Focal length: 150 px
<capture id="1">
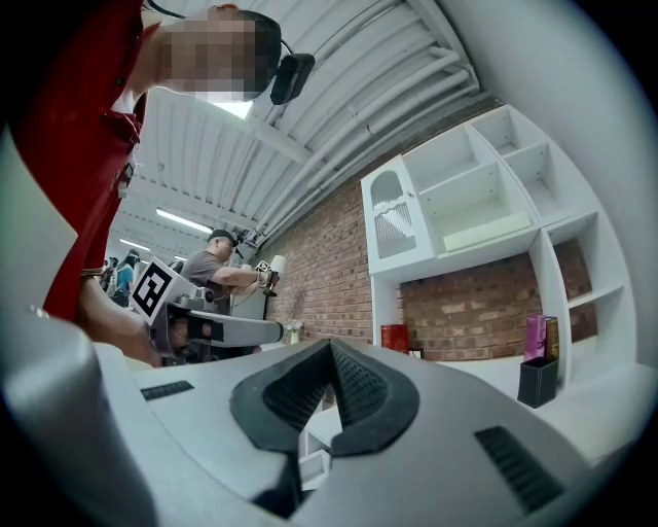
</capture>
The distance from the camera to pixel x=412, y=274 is 0.71 meters.
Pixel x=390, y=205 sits 0.75 meters from the camera.
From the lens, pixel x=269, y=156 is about 1.77 meters away.
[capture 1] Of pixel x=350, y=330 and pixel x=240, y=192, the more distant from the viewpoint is pixel x=240, y=192.
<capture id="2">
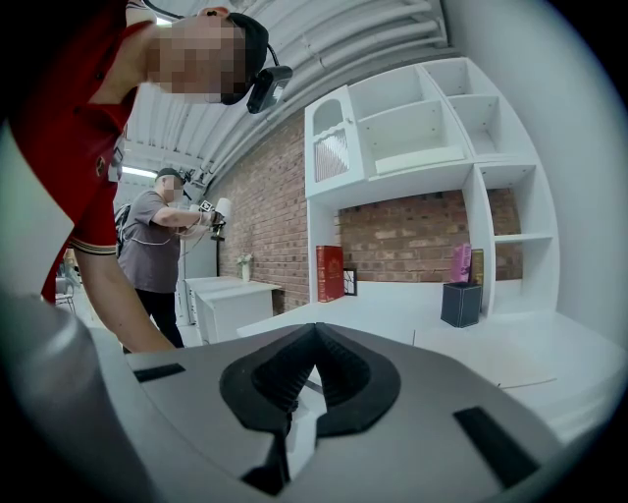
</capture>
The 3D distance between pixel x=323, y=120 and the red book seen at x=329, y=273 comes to 0.83 meters.
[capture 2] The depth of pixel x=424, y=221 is 0.66 meters.
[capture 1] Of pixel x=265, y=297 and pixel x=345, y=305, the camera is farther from pixel x=265, y=297.
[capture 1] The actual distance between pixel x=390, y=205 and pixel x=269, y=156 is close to 1.86 meters.
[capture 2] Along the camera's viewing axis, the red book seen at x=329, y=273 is 0.72 meters out.
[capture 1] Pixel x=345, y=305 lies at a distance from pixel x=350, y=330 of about 0.21 meters.
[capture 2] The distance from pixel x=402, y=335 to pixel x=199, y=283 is 1.76 meters.
